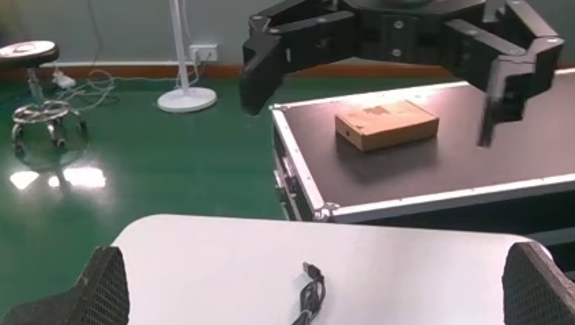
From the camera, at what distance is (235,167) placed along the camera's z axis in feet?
9.760

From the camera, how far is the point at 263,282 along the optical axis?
73.0cm

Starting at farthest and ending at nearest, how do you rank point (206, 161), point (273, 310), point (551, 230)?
1. point (206, 161)
2. point (551, 230)
3. point (273, 310)

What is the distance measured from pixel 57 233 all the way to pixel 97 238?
17.6 centimetres

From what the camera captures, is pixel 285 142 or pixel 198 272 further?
pixel 285 142

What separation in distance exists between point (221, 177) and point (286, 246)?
2.103m

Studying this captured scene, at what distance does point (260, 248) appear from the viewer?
0.794 metres

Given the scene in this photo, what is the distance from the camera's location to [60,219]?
2524mm

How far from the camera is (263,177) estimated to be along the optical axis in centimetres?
288.6

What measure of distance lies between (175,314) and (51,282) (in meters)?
1.668

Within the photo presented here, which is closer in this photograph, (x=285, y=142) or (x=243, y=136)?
(x=285, y=142)

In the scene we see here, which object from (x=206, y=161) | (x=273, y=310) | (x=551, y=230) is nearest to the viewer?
(x=273, y=310)

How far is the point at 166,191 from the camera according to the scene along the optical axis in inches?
108.62

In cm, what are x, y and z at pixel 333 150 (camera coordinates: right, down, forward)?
(12.4, -3.0, 165.9)

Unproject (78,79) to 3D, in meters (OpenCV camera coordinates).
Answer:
(-1.419, -0.555, 4.070)

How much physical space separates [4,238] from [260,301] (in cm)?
204.5

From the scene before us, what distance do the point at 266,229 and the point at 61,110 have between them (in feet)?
9.110

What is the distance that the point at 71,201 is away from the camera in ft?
8.739

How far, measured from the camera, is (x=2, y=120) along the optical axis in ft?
11.408

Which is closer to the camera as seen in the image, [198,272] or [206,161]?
[198,272]

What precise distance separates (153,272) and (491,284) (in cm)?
42.2

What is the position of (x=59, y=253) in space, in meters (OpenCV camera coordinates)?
(-0.908, 0.363, 2.307)

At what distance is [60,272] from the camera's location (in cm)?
218.9
